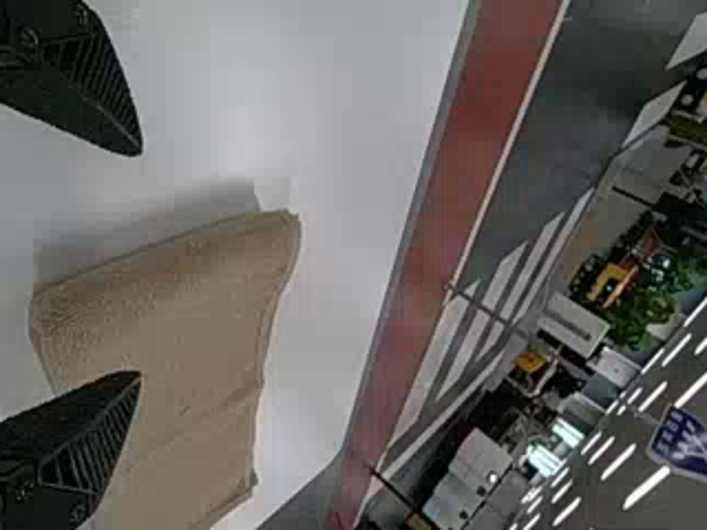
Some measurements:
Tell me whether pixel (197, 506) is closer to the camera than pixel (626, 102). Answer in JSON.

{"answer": true}

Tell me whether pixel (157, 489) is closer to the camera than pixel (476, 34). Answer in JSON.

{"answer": true}

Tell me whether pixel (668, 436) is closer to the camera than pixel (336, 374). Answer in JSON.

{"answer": false}

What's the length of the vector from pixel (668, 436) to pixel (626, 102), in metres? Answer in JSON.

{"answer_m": 3.503}

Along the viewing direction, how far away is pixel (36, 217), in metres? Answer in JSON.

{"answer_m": 0.222}

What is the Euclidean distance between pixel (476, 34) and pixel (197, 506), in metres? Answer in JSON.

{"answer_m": 2.082}

